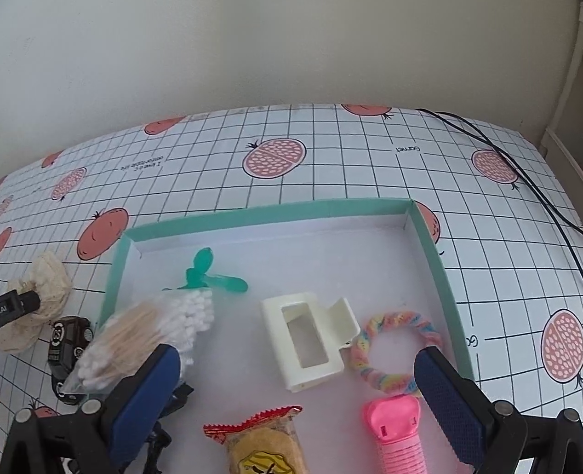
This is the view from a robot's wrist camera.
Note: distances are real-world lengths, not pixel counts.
Question: distance pixel 182,345 and pixel 137,220
No need to be exact.
Answer: 7 inches

Question: Where along the depth axis is pixel 147,349, counting from the camera? No need to be exact.
Answer: 5 inches

Question: which one is more distant pixel 137,220 or pixel 275,330
Answer: pixel 137,220

Question: From pixel 147,349, how far is pixel 398,33? No need to be exact.
Answer: 18 inches

Question: Which one is closer up, pixel 277,471 or pixel 398,33?
Answer: pixel 277,471

Question: Pixel 182,345 closer than 2 inches to the lens? (yes/no)
Answer: no

Question: In this picture, how far from the camera is pixel 269,196? No need to be exact.
Answer: 10 inches

